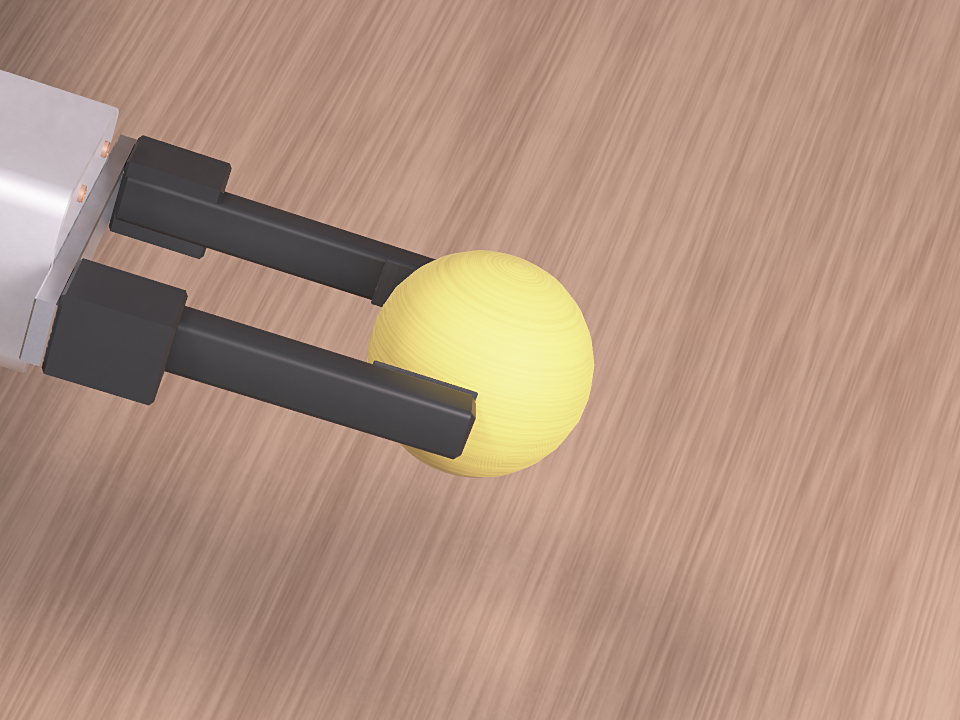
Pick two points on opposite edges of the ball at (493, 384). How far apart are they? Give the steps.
Real size ≈ 6.5 cm
Endpoints: (441, 257), (527, 466)
Size in pixels = √((527 − 441)² + (466 − 257)²) = 226 px
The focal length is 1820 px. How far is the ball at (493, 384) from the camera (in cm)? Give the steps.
Depth = focal length × real size / size in pixels = 1820 × 6.5 / 226 = 52.3 cm
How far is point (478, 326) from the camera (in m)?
0.505
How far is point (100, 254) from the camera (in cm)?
89.3
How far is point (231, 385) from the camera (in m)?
0.486
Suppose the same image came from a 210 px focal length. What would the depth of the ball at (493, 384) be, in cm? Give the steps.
Depth = focal length × real size / size in pixels = 210 × 6.5 / 226 = 6.0 cm
